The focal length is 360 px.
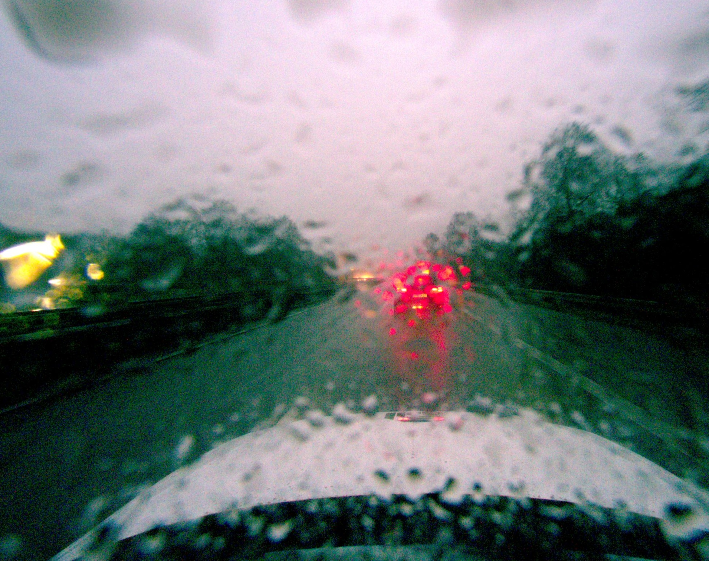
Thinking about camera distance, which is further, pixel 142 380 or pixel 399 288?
pixel 399 288

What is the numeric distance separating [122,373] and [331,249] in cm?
4186

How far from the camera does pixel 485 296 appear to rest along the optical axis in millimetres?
45108

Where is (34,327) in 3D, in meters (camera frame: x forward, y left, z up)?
(7.34, 5.53, -0.80)

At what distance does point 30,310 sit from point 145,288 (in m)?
2.74

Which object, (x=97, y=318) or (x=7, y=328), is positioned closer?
(x=7, y=328)

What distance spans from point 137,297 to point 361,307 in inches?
1528

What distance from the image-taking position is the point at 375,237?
47.9 meters

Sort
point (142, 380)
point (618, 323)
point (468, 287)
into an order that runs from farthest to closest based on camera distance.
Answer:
point (468, 287) → point (618, 323) → point (142, 380)

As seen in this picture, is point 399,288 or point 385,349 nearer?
point 385,349

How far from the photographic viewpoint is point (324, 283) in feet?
159

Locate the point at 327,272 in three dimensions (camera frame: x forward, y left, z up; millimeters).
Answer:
(48285, 3097, 1041)

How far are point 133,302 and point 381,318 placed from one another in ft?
22.0

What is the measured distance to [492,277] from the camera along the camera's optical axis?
147 ft

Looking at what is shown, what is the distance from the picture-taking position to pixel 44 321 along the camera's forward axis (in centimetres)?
763

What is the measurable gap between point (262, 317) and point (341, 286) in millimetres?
33542

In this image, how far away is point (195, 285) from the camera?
1264 centimetres

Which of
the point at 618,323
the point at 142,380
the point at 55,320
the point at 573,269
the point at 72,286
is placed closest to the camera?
the point at 142,380

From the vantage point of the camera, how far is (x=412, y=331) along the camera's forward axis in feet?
37.3

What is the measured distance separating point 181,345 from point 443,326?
7.20 meters

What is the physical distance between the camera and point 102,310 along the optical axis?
8.83m

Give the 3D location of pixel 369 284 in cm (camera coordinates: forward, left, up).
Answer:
(4823, -236, -55)

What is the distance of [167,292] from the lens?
11.5m
